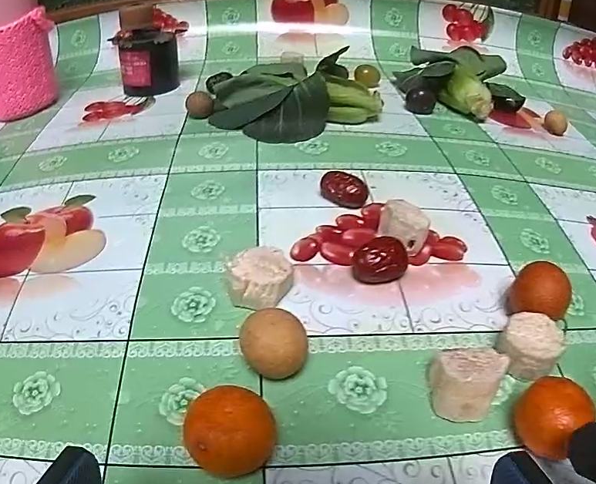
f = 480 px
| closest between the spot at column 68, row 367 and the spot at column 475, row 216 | the spot at column 68, row 367 |
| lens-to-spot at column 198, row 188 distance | 29.2 centimeters |
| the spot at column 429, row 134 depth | 37.3 centimeters |
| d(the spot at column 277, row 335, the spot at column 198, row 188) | 14.7 centimeters |
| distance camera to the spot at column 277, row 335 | 17.4 centimeters |
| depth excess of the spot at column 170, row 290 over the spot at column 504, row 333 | 3.3 centimeters |
